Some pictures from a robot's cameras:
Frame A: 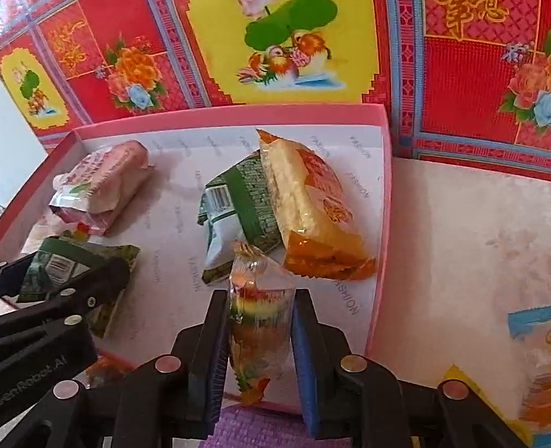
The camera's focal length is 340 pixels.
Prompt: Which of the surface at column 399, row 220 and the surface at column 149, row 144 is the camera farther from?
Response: The surface at column 149, row 144.

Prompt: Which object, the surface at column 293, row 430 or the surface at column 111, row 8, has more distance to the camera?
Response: The surface at column 111, row 8.

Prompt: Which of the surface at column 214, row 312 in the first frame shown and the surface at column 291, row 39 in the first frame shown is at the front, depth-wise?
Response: The surface at column 214, row 312 in the first frame shown.

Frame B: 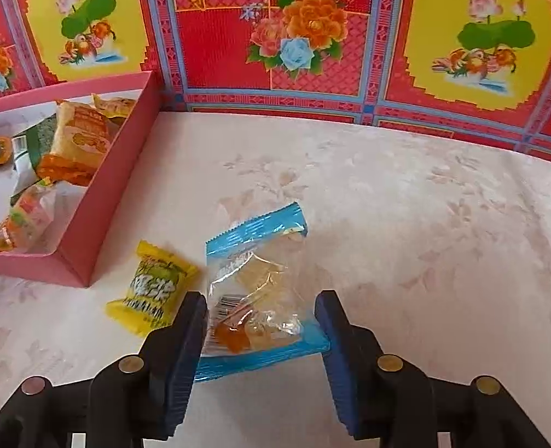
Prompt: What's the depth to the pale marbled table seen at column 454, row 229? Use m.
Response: Approx. 0.171m.

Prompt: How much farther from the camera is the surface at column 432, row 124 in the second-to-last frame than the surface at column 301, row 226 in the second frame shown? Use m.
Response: 0.056m.

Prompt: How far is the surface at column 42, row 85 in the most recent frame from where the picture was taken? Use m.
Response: Approx. 0.239m.

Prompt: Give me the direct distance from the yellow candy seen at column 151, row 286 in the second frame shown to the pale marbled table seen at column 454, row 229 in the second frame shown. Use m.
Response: Approx. 0.160m.

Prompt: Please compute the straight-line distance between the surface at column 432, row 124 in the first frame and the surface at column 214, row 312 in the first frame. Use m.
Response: Approx. 0.168m.

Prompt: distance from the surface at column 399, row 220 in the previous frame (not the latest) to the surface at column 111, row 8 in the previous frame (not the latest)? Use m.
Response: Approx. 0.237m.

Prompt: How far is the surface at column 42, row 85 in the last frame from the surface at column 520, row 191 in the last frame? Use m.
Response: Approx. 0.407m.

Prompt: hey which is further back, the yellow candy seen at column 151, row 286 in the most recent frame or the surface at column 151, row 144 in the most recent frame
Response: The surface at column 151, row 144 in the most recent frame.

